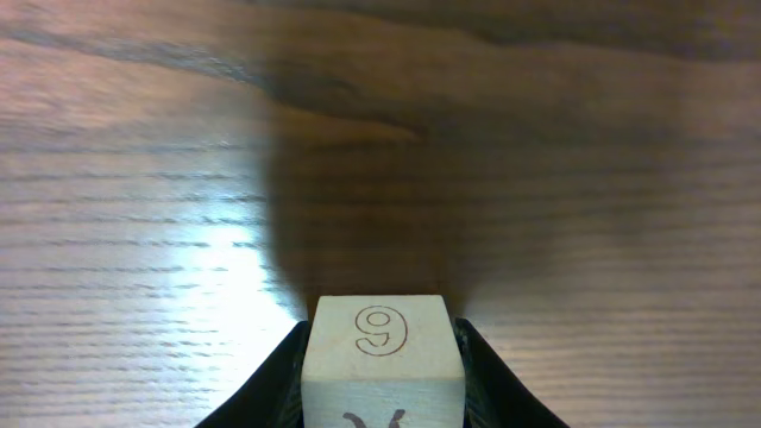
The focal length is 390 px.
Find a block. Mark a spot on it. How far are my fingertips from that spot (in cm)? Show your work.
Where the fingertips would meet: pixel (376, 354), depth ≈ 9.5 cm
Block: pixel (382, 372), depth ≈ 7.2 cm
Ahead = object depth − fingertip depth = 7.2 − 9.5 = -2.3 cm
Right of the fingertips ≈ 0.1 cm
Down from the fingertips ≈ -0.5 cm
Total distance = √(ahead² + right² + down²) = √((-2.3)² + 0.1² + (-0.5)²) = 2.4 cm
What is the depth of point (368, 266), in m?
0.10
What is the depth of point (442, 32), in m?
0.08
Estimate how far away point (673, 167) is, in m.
0.09
